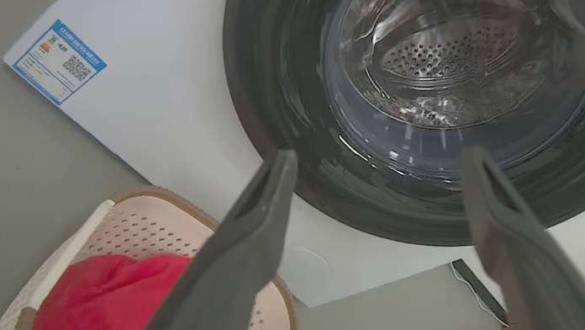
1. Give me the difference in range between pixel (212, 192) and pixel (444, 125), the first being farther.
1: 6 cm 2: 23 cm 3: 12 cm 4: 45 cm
3
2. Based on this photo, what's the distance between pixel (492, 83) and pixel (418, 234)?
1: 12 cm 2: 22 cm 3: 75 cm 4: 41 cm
2
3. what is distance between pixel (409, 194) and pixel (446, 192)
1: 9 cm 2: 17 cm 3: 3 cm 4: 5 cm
4
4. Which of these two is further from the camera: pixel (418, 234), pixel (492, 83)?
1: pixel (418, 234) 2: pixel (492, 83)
1
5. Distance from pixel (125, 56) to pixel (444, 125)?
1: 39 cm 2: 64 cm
1
